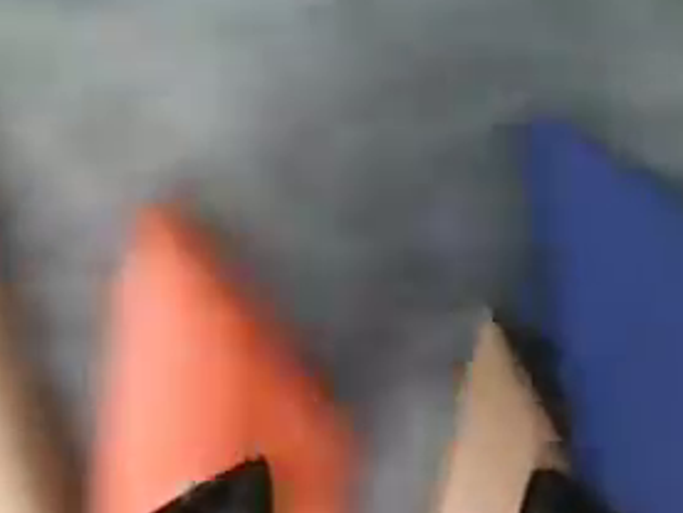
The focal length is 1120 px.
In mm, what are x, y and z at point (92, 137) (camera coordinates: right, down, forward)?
(-25, -12, 112)

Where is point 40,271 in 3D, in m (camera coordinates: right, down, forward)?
(-0.032, 0.002, 0.118)

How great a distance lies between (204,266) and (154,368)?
12 millimetres

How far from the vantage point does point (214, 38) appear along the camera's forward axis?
4.26 inches

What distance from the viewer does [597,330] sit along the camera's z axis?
117 mm

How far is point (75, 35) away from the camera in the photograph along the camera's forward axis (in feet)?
0.36

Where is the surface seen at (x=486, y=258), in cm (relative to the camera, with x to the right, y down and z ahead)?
(1.5, 0.0, 11.5)

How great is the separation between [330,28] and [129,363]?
0.133 ft

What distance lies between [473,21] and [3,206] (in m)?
0.05

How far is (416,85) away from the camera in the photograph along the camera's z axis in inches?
4.30

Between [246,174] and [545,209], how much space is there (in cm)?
3.0

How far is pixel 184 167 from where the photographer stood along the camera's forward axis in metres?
0.11

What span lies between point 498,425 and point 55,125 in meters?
0.06

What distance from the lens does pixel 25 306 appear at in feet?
0.39

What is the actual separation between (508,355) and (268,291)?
26 mm

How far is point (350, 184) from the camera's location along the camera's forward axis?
4.45 inches

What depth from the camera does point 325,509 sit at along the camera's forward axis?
125mm

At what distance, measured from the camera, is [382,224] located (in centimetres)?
11.5
